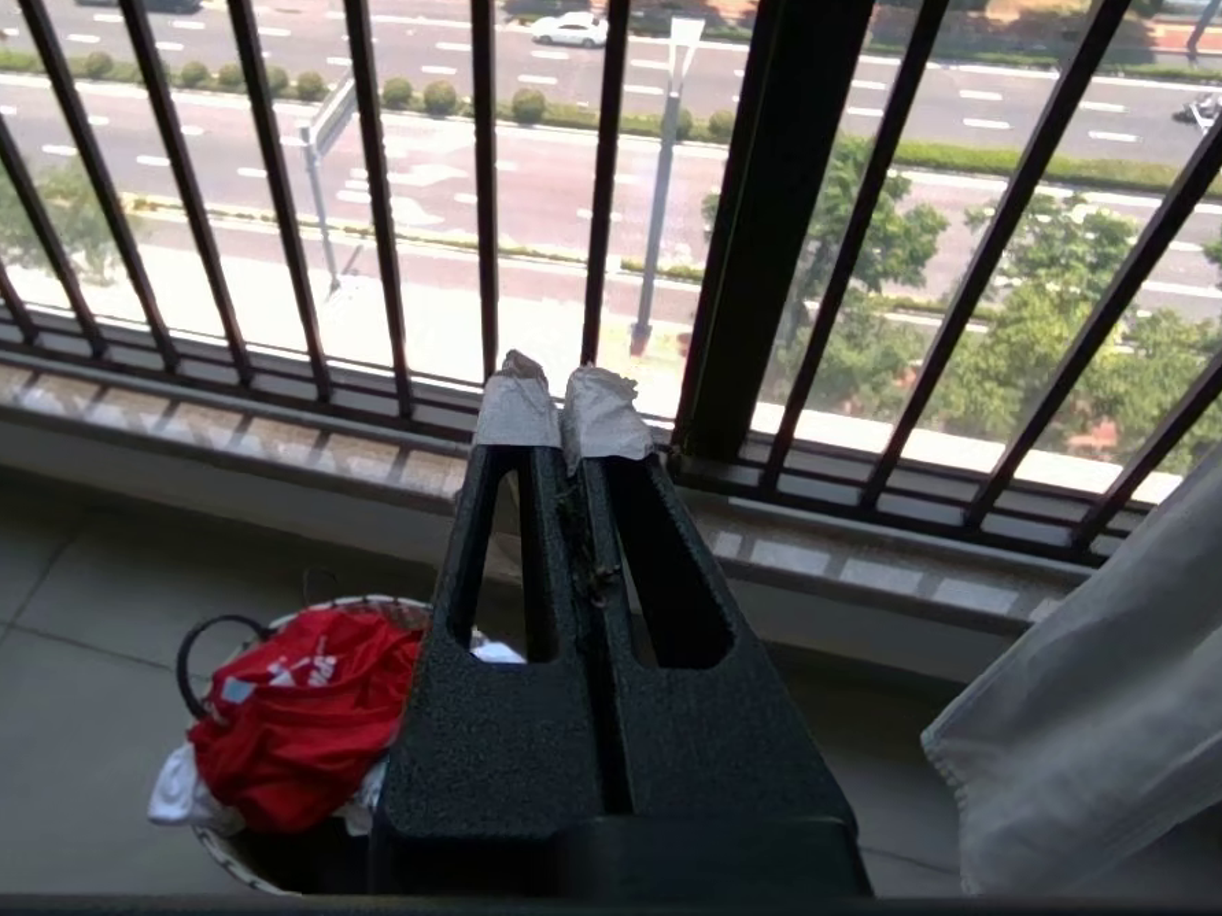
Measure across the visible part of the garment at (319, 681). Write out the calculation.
Physical span ≈ 24.3 cm
Edge pixels: (234, 806), (367, 613)
Span in the image = √((367 - 234)² + (806 - 613)²) = 234 px
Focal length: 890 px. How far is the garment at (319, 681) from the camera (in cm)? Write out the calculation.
Distance = focal length × physical span / span in the image = 890 × 24.3 / 234 = 92.4 cm
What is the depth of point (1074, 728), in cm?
67.5
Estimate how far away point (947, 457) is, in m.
1.116
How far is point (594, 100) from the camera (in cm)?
87.4
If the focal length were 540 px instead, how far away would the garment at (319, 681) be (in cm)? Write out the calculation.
Distance = focal length × physical span / span in the image = 540 × 24.3 / 234 = 56.1 cm
